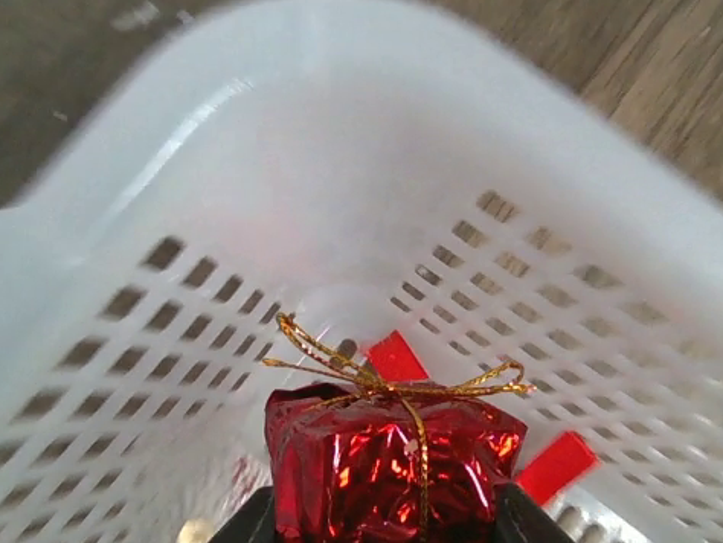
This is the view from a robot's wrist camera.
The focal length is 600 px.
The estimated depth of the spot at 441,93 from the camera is 0.087 m.
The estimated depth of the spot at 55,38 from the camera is 0.197 m.
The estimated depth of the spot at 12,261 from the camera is 0.083 m.
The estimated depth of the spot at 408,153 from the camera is 0.098 m.
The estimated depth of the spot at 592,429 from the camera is 0.158 m.
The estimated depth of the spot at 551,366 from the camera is 0.145 m.
